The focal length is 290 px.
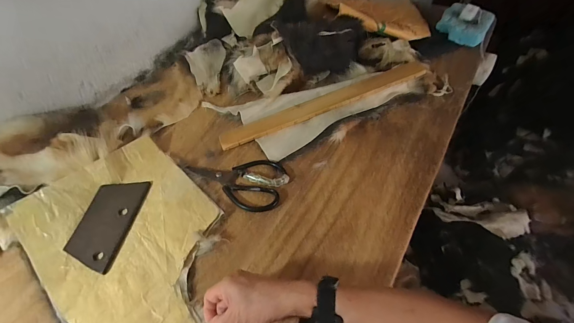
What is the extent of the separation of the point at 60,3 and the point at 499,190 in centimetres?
181.1

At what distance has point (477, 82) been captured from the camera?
32.01 inches

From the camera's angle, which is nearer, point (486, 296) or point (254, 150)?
point (254, 150)

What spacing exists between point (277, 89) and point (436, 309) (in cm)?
53.9

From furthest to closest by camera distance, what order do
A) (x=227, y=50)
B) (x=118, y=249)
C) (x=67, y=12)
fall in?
(x=227, y=50) → (x=67, y=12) → (x=118, y=249)

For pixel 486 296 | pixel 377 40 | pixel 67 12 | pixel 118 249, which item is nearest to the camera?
pixel 118 249

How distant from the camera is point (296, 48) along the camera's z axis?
0.656 metres

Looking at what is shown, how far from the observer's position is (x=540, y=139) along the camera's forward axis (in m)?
1.388

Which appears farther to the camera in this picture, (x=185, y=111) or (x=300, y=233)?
(x=185, y=111)

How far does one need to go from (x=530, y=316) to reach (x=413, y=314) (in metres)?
1.433

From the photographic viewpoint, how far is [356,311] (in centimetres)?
33.2

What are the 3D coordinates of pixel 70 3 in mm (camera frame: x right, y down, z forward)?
(-446, -326, 597)

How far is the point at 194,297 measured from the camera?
45.1 cm

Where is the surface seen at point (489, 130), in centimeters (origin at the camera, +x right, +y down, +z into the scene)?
(107.5, -16.3, 153.7)

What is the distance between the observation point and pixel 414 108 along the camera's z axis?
67.5 cm

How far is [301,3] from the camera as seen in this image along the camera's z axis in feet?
2.514

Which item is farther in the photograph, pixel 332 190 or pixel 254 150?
pixel 254 150

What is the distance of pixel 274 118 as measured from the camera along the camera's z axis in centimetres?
66.0

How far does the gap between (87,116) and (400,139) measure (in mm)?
702

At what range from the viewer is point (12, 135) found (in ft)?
1.894

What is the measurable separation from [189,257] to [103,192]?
0.234 m

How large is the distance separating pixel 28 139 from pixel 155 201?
0.981 feet

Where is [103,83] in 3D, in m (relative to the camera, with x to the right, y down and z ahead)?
(-0.461, -0.195, 0.728)
